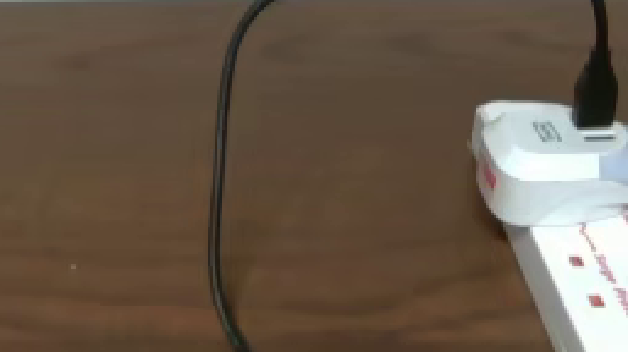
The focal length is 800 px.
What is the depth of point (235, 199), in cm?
39.5
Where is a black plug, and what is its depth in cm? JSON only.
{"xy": [595, 94], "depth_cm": 33.7}
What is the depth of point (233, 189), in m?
0.40
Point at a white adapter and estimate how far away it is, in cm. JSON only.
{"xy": [563, 177], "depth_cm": 32.7}
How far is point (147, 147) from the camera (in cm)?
43.7
